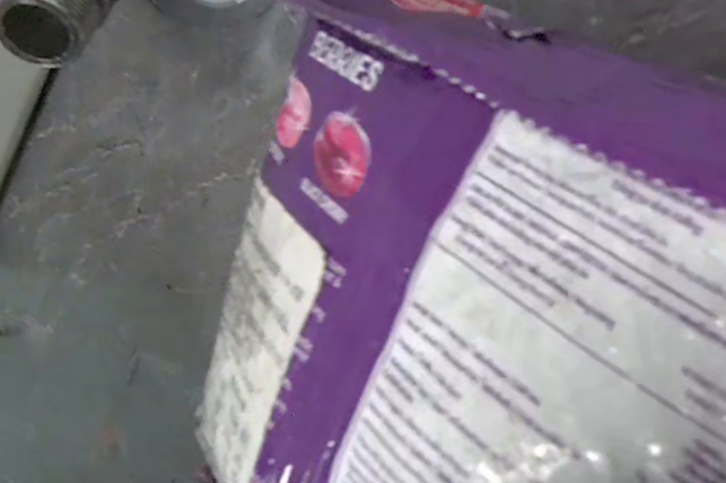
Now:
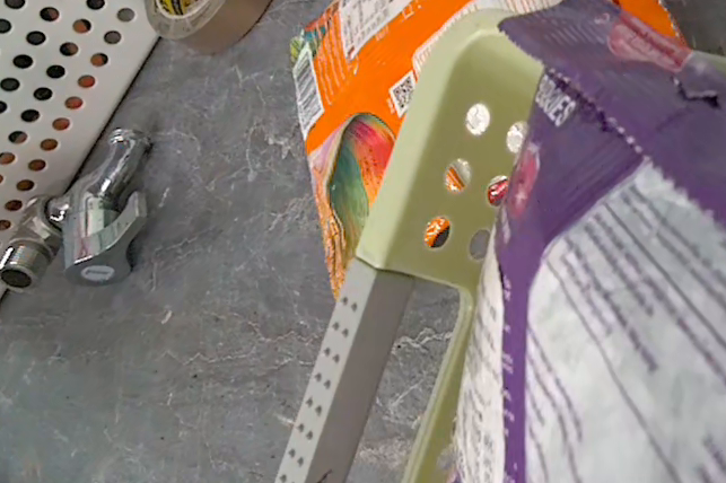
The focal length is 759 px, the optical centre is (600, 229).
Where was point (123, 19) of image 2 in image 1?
out of view
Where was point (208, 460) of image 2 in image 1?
hidden
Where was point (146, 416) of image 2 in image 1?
hidden
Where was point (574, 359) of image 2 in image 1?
moved
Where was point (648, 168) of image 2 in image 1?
moved
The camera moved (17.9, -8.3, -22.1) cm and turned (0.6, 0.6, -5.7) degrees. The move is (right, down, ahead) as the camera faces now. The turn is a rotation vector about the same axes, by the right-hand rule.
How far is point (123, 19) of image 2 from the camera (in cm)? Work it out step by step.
Match in image 1: out of view, so can't triangulate
Depth ≈ 41.9 cm
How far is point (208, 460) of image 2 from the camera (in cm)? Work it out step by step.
Match in image 1: hidden, so can't triangulate
Depth ≈ 34.5 cm
